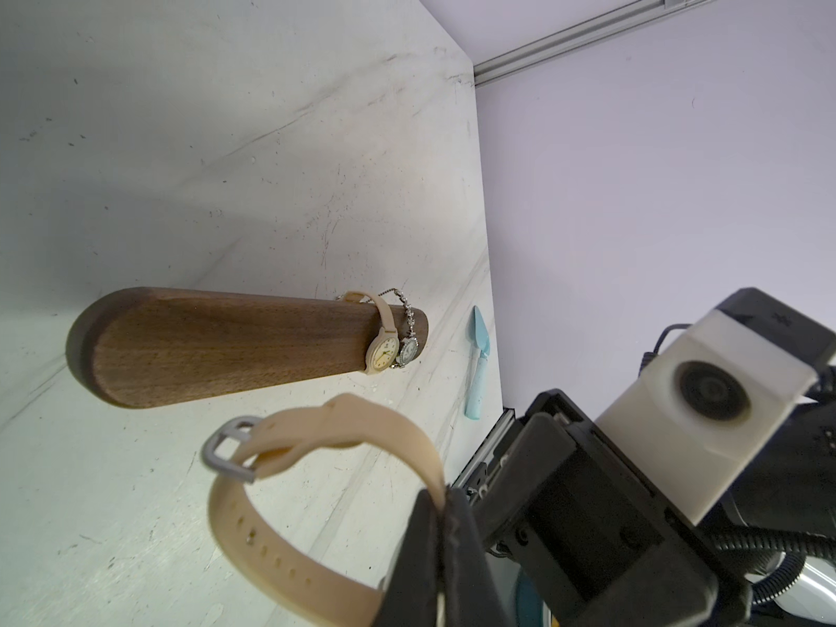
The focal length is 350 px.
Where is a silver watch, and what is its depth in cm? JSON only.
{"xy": [408, 343], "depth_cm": 31.3}
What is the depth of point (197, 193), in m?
0.248
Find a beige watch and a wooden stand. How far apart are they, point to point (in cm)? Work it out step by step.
Beige watch: at (335, 602), depth ≈ 10.1 cm
Wooden stand: at (158, 345), depth ≈ 15.2 cm
Offset in the image plane ≈ 11.3 cm
Depth offset = 15.2 - 10.1 = 5.1 cm
Total distance = √(offset in the image plane² + depth offset²) = √(11.3² + 5.1²) = 12.4 cm
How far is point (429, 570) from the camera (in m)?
0.067
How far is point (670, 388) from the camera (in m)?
0.119
